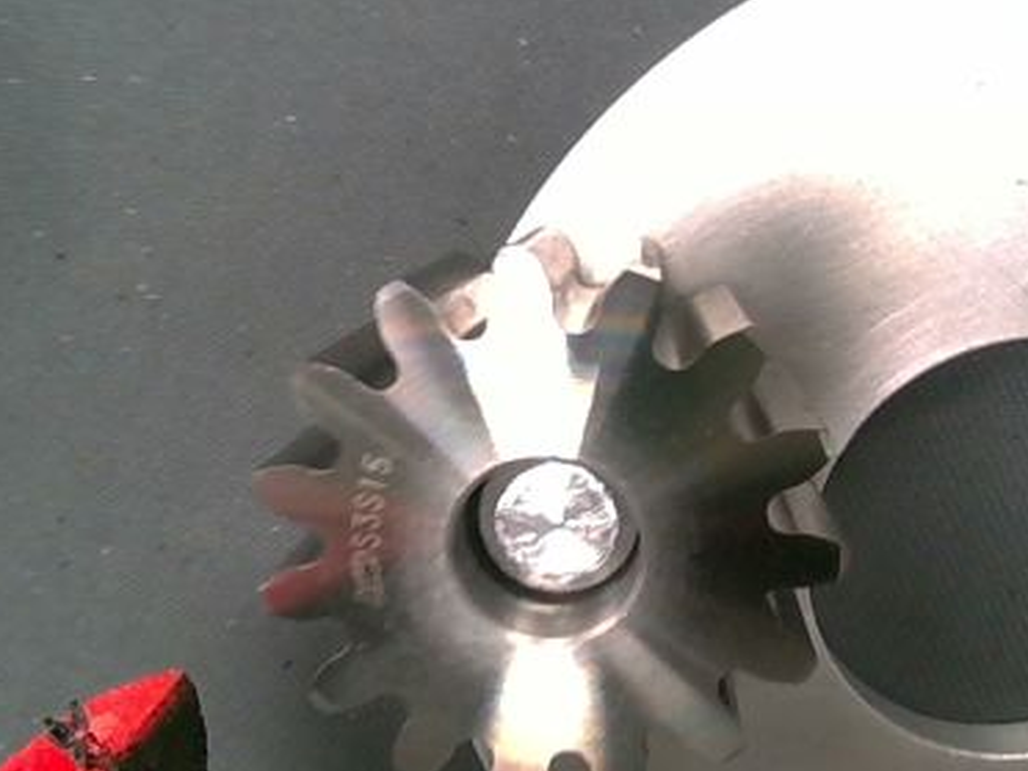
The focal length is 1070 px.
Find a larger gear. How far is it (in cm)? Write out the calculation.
Location: (413, 537)
Edges: (287, 614), (819, 436)
Apparent size = sqrt((819 - 287)**2 + (614 - 436)**2) = 561 px
Physical size ~ 4.8 cm
Distance = focal length * physical size / apparent size = 1070 * 4.8 / 561 = 9.2 cm
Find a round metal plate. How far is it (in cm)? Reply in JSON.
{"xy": [1023, 109], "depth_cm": 11.2}
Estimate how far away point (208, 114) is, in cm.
11.8
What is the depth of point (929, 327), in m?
0.12
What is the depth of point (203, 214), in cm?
12.1
